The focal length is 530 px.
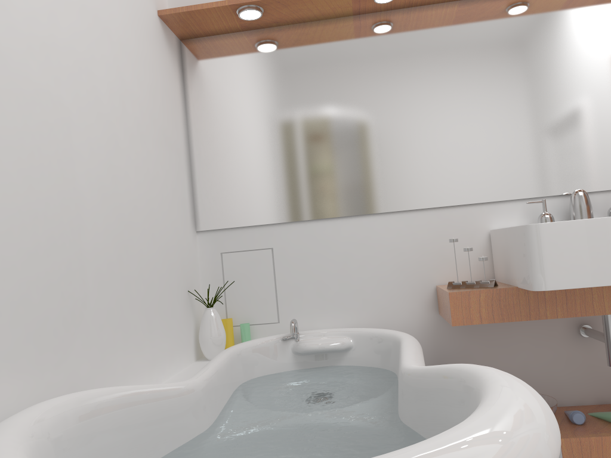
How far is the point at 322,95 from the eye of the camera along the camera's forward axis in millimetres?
2349

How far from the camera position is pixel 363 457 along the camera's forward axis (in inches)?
45.8

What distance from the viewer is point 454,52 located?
2.29 meters

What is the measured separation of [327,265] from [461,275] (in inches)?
22.6

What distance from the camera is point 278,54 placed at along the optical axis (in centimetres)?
238

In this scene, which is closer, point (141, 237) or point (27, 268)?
point (27, 268)

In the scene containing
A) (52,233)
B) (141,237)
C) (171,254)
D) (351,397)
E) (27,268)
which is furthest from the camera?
(171,254)

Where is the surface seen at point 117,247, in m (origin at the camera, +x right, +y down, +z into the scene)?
(-0.58, 0.06, 1.63)

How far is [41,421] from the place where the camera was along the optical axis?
0.96 m

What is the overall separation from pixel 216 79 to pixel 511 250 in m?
1.46

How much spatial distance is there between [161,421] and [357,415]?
1.74 ft

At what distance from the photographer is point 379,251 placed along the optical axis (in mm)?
2301

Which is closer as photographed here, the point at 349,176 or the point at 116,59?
the point at 116,59

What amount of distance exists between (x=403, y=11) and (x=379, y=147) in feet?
1.99

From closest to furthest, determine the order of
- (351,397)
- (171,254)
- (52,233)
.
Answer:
1. (52,233)
2. (351,397)
3. (171,254)

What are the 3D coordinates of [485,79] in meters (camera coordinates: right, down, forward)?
(0.77, -0.64, 2.27)

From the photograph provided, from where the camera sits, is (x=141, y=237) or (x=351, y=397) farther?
(x=141, y=237)

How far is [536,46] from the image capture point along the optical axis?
2.25 meters

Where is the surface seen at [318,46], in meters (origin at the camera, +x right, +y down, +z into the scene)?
(0.06, -0.81, 2.36)

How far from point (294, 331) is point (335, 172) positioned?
72 cm

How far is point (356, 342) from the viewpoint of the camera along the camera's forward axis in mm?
2148

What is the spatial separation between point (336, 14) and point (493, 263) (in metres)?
1.27

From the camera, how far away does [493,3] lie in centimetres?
227
